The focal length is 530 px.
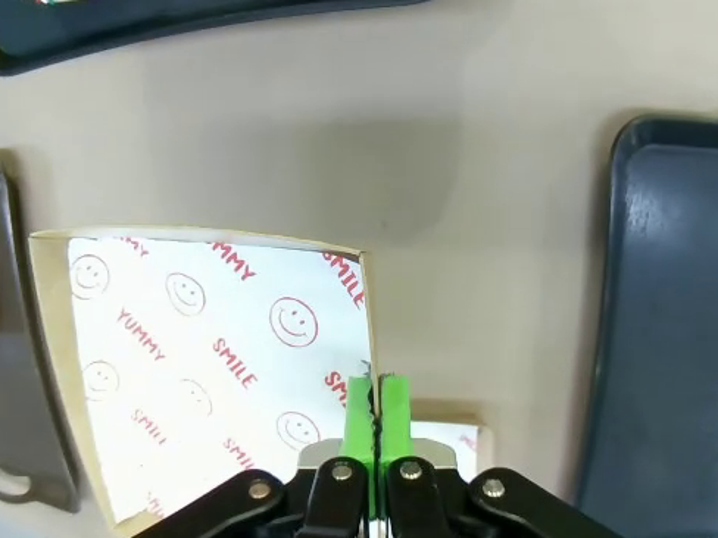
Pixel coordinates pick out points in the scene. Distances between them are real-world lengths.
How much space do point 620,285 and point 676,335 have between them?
2.46 inches

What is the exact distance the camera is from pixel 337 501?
0.304 feet

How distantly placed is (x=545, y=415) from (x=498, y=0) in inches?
11.93

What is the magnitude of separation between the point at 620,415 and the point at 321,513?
1.146 feet

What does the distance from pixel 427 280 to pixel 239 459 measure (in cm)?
22.0

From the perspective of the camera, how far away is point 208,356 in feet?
0.572

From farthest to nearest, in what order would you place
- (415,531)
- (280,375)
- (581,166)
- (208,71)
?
(208,71) → (581,166) → (280,375) → (415,531)

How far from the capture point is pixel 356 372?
0.529ft

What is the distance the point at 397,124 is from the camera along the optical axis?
0.351 metres

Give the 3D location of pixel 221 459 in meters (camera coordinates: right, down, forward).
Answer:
(-0.051, 0.071, 0.186)

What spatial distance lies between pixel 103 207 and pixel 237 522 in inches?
15.29

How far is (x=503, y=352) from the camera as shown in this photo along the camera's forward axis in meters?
0.376

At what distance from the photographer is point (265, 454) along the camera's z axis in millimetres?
180

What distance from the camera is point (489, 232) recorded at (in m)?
0.357

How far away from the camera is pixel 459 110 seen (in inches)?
13.39

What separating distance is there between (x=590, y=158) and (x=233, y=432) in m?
0.283

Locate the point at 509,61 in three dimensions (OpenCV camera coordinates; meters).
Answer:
(0.099, -0.138, 0.325)

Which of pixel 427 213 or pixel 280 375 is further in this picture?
pixel 427 213

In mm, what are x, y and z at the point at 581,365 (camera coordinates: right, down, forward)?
(165, 72, 367)

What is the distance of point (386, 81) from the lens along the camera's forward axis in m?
0.345

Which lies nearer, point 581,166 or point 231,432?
point 231,432

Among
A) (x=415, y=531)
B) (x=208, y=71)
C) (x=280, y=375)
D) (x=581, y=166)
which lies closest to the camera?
(x=415, y=531)

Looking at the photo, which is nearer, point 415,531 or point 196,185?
point 415,531
